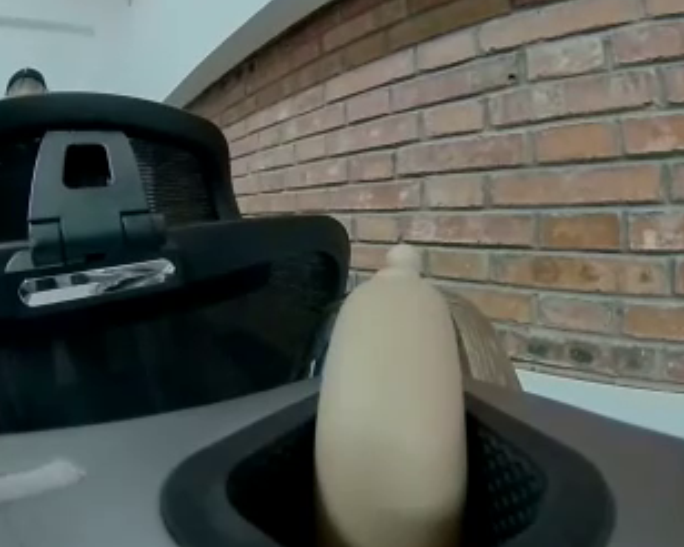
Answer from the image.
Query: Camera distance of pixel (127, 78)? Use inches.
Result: 62.7 in
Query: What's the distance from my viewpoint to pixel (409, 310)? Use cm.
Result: 9.3 cm
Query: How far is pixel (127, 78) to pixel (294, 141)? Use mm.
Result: 1557 mm
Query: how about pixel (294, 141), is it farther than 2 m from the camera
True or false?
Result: false
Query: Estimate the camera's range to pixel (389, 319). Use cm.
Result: 9.1 cm
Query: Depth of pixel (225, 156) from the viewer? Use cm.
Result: 34.8 cm
